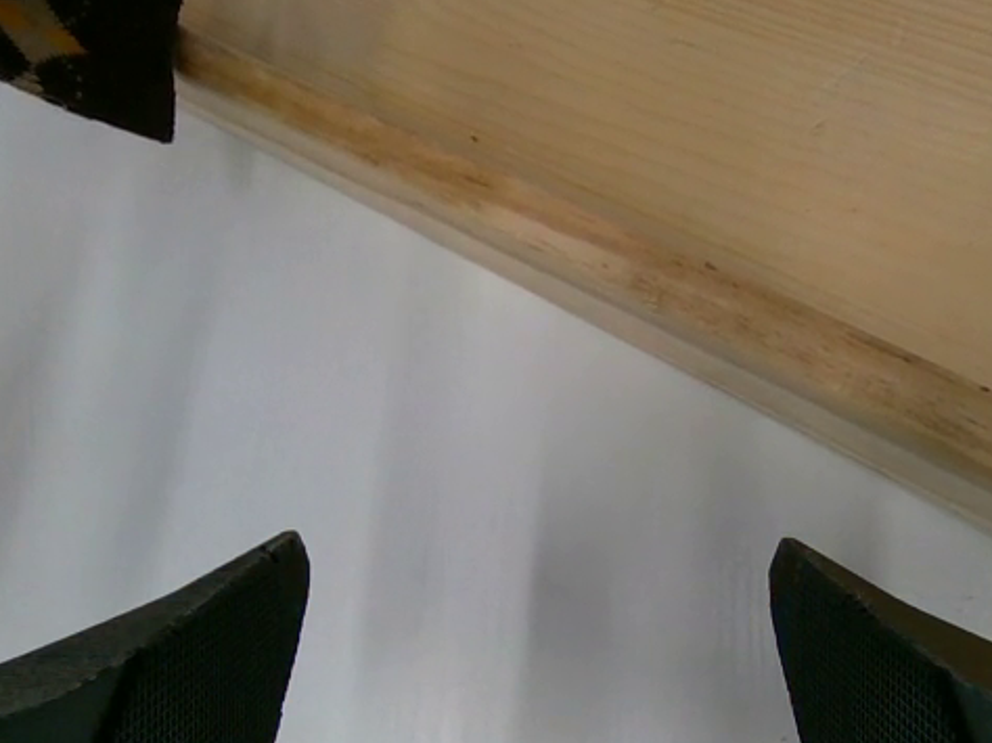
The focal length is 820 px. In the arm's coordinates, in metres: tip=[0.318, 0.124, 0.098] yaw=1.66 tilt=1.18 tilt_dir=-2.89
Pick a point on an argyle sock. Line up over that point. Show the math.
Argyle sock: pixel (76, 34)
Where the gripper would land: (655, 606)
Offset right in the picture ≈ -0.144 m
Offset up in the picture ≈ 0.160 m
Picture right, in the arm's axes = (cos(yaw), sin(yaw)) = (cos(1.66), sin(1.66)) = (-0.089, 0.996)
Picture up, in the arm's axes = (-sin(yaw), cos(yaw)) = (-0.996, -0.089)
Move = offset right * picture right + offset up * picture up = -0.144 * (-0.089, 0.996) + 0.160 * (-0.996, -0.089) = (-0.147, -0.158) m
New position = tip + move = (0.318, 0.124) + (-0.147, -0.158) = (0.171, -0.034) m
Length of the move = sqrt((-0.147)^2 + (-0.158)^2) = 0.216 m
Lined up before the move (within 0.02 m)? 0.216 >= 0.02, so no
